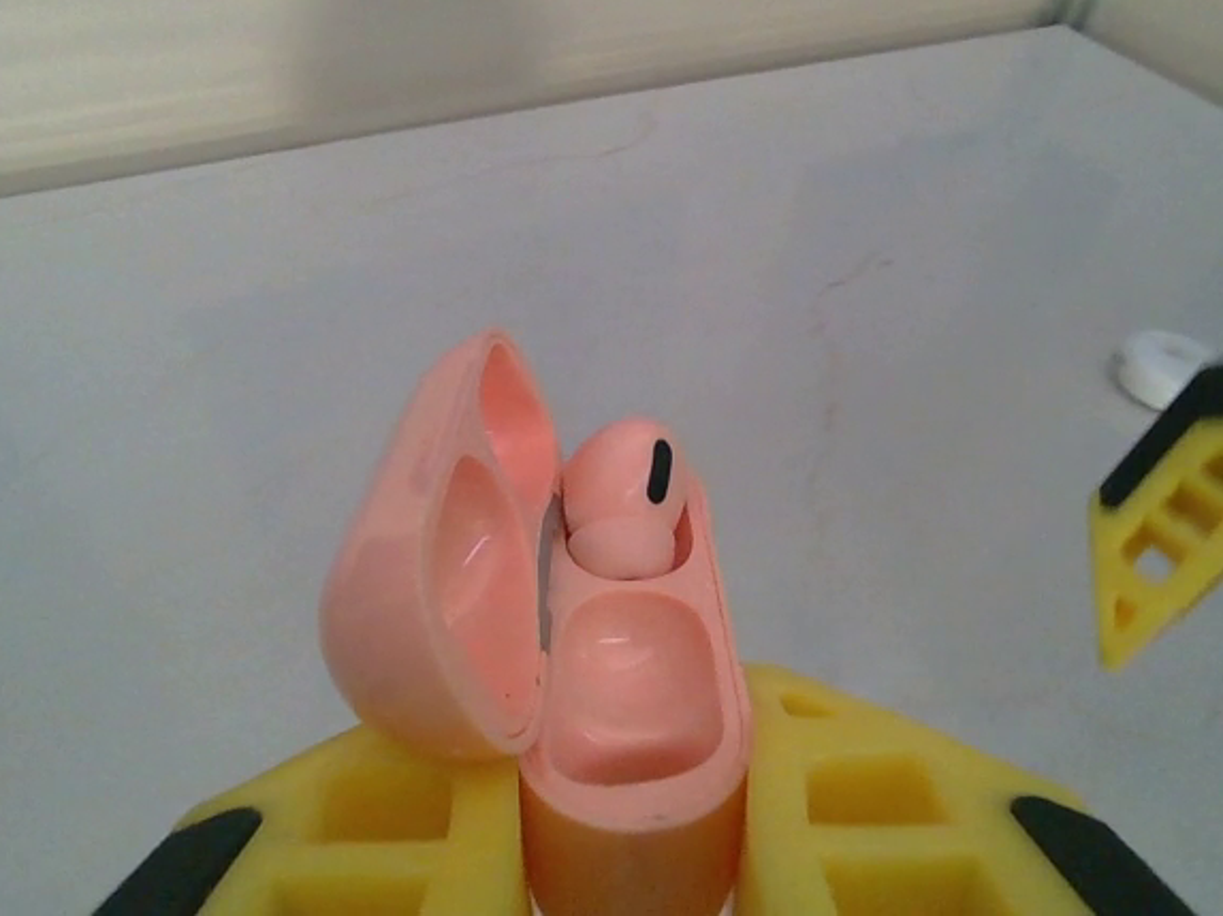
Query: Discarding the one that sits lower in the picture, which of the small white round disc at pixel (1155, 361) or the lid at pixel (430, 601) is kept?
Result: the small white round disc
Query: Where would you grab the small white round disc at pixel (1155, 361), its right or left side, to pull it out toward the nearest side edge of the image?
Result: right
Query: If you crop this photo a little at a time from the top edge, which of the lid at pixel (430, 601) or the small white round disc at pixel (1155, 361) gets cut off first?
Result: the small white round disc
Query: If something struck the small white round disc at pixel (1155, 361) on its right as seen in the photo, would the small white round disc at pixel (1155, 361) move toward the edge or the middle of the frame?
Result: the middle
